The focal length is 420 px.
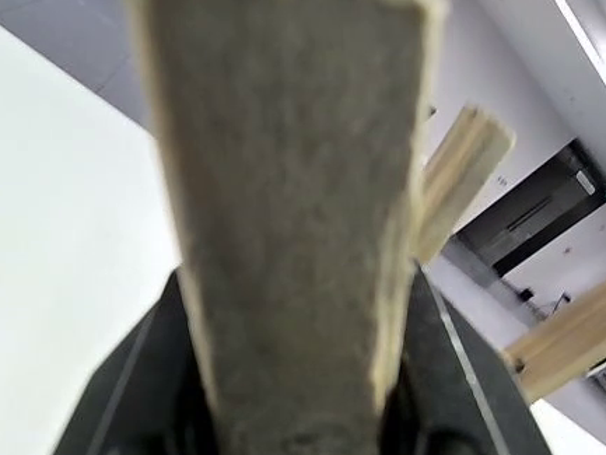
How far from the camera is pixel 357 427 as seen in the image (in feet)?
0.193

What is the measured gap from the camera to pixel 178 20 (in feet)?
0.132

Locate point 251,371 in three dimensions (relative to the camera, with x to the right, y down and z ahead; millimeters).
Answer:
(-7, 19, 55)

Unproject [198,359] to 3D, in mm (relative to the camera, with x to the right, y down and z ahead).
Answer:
(-15, 18, 58)

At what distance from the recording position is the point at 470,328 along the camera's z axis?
65 mm

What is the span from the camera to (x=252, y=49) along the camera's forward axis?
42 millimetres

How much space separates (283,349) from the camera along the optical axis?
54 mm

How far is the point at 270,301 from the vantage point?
0.053 m

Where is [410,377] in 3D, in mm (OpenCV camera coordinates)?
(14, 20, 57)

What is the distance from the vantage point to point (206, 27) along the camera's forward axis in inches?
1.60

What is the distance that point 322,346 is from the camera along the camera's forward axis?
0.054 m

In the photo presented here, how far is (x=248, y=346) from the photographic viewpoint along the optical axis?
54 millimetres

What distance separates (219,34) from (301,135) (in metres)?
0.013
